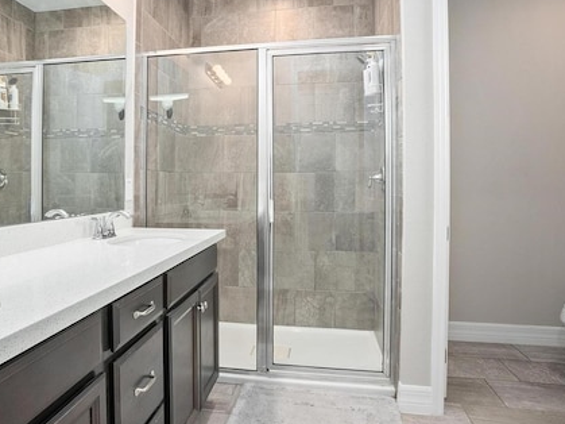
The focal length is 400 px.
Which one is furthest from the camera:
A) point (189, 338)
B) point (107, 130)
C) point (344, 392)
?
point (344, 392)

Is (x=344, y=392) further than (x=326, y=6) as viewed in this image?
No

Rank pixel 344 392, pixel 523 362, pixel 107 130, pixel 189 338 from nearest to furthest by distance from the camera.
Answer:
pixel 189 338
pixel 107 130
pixel 344 392
pixel 523 362

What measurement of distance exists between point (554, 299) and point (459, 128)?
4.35ft

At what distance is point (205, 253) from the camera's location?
1.84 m

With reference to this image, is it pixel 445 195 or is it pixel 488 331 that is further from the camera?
pixel 488 331

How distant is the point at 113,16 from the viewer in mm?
1933

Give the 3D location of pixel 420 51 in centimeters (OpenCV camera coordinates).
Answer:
(68, -81, 204)

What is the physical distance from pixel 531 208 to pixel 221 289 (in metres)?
2.20

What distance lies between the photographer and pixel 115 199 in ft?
6.66

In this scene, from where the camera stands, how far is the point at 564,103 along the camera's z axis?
2.88 m

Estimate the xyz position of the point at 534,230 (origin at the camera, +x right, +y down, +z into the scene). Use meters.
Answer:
(1.71, 0.11, 2.97)

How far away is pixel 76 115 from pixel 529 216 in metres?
2.94

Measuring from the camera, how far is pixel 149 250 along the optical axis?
1440 mm

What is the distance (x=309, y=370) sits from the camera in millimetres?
2410

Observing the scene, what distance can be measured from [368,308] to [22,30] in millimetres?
2372

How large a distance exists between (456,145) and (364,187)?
90 centimetres

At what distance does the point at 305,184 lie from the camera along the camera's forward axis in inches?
100

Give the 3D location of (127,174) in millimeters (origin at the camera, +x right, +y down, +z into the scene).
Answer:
(-874, -210, 2142)

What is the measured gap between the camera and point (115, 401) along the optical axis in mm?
1016

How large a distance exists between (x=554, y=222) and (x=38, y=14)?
10.8 feet

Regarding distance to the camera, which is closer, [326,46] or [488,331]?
[326,46]

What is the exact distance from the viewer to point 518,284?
3.01 m
